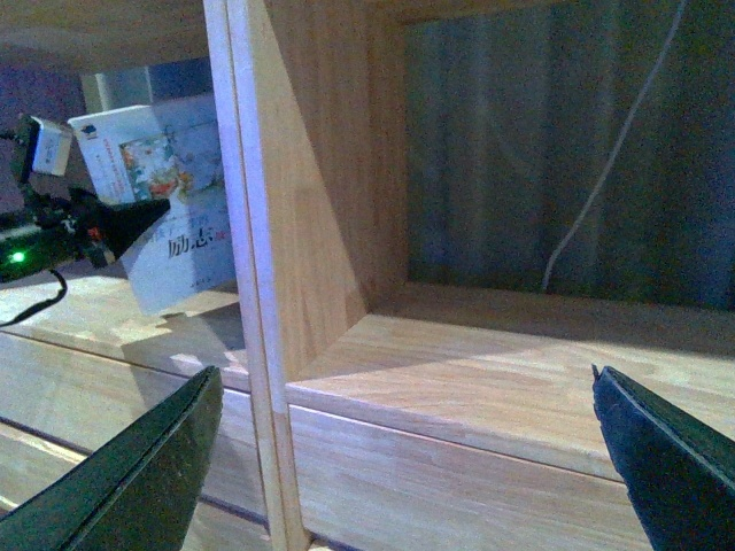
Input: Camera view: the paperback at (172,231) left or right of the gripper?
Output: left
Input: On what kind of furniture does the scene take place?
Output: A wooden shelving unit
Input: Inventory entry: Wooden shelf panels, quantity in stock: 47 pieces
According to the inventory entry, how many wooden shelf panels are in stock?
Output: There are 47 pieces in stock.
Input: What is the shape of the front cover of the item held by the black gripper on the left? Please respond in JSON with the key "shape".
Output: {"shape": "rectangular"}
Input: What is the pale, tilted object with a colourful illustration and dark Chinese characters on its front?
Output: It is a book.
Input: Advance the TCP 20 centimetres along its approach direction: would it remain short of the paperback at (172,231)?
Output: yes
